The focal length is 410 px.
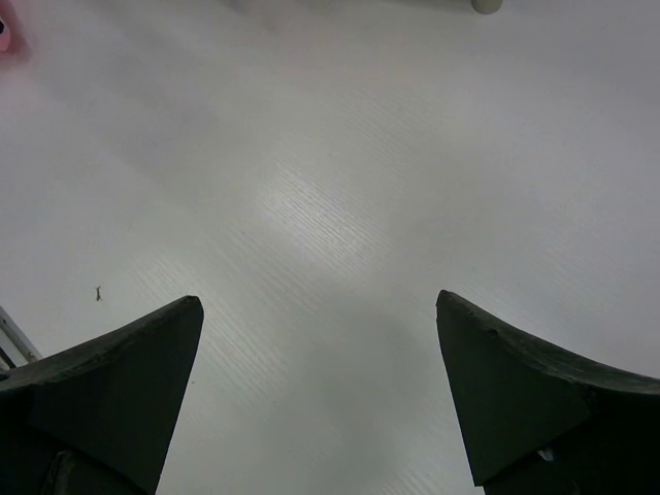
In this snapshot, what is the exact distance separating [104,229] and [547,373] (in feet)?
1.206

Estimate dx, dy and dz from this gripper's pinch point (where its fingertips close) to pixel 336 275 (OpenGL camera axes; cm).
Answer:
(0.9, 0.0, -15.9)

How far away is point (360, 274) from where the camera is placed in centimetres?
30.6

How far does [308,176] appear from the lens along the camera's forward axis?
1.076 ft

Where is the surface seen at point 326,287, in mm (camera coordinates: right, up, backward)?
(-4, -28, -308)

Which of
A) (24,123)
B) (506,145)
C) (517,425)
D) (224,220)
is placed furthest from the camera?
(24,123)

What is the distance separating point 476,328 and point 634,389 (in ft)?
0.154

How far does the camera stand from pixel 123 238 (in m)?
0.347

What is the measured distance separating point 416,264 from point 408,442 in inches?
4.88

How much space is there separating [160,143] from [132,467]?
317 mm

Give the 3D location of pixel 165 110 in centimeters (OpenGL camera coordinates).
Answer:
(-15.0, 12.6, -36.5)

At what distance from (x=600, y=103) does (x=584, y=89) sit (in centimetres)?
1.6

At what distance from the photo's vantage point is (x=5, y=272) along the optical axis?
0.362m

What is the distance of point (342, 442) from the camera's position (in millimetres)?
285

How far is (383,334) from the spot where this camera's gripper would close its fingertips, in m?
0.157

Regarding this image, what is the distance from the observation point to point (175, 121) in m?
0.361

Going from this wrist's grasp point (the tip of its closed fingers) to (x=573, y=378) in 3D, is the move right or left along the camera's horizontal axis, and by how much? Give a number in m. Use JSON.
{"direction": "right", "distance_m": 0.047}

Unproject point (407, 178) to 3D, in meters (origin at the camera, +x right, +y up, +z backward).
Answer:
(0.058, 0.055, -0.313)

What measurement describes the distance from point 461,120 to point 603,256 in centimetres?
14.1

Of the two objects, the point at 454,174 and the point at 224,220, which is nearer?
the point at 454,174

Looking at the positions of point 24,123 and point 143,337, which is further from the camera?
point 24,123

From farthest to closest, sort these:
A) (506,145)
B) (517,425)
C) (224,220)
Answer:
(224,220)
(506,145)
(517,425)

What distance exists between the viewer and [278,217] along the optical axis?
0.326 meters

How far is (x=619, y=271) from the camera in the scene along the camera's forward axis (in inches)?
10.81

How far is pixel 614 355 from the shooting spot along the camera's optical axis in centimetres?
26.5

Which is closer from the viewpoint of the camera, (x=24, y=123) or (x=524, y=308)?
(x=524, y=308)

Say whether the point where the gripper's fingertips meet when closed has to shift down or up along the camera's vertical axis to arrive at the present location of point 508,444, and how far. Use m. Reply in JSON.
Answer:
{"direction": "down", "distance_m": 0.024}
